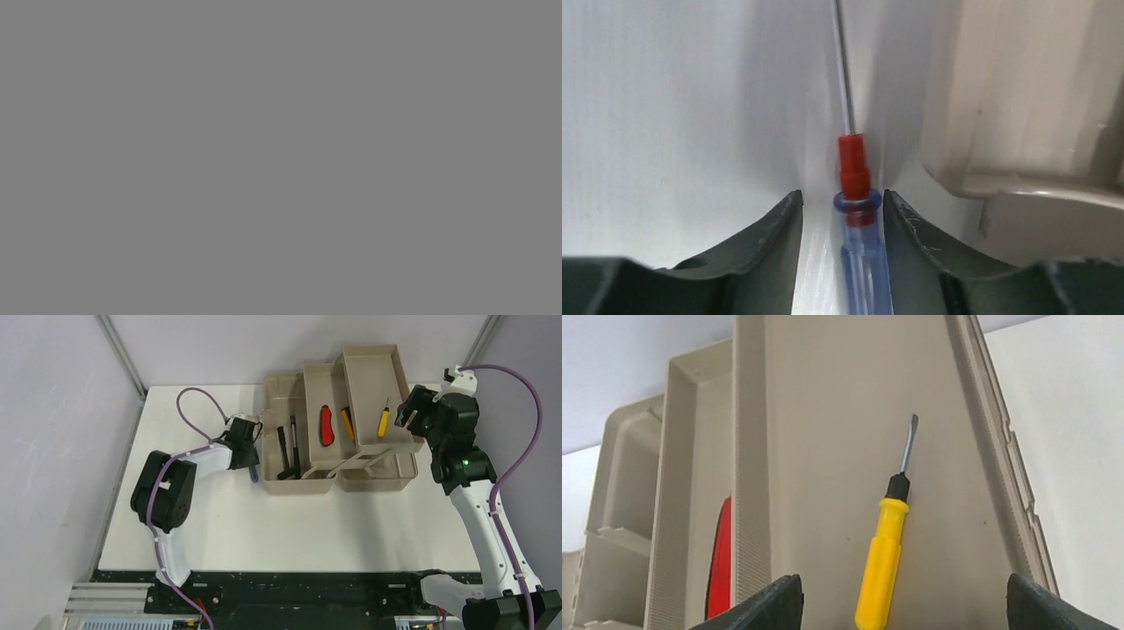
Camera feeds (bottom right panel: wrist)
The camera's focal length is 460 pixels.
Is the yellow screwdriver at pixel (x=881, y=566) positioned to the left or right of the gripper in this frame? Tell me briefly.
Left, judging by the image.
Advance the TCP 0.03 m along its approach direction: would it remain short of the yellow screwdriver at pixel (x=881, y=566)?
Yes
